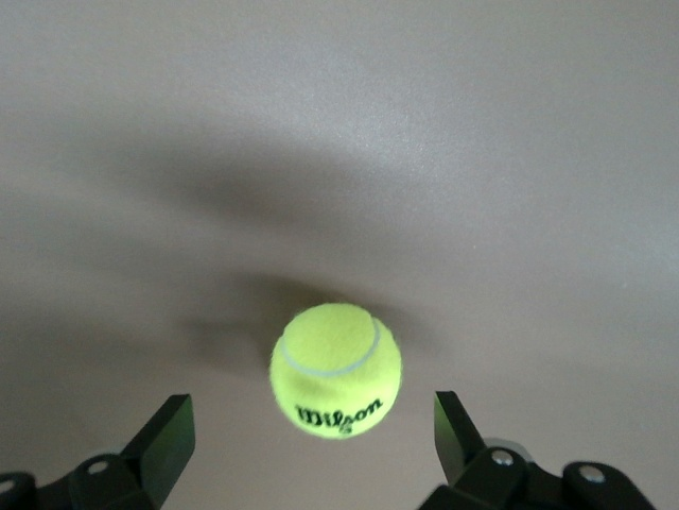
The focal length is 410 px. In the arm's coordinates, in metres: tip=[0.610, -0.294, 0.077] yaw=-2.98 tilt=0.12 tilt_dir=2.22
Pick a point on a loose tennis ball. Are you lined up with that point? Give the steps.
Loose tennis ball: at (336, 370)
Where the gripper would land: (314, 375)
Gap right in the picture: about 0.011 m
Gap up in the picture: about 0.002 m
Picture right, in the arm's axes = (cos(yaw), sin(yaw)) = (cos(-2.98), sin(-2.98)) = (-0.987, -0.161)
Picture up, in the arm's axes = (-sin(yaw), cos(yaw)) = (0.161, -0.987)
Move = gap right * picture right + gap up * picture up = 0.011 * (-0.987, -0.161) + 0.002 * (0.161, -0.987) = (-0.011, -0.004) m
New position = tip + move = (0.610, -0.294) + (-0.011, -0.004) = (0.599, -0.298) m
Distance to move = sqrt((-0.011)^2 + (-0.004)^2) = 0.012 m
Lined up (within 0.02 m)? 0.012 < 0.02, so yes
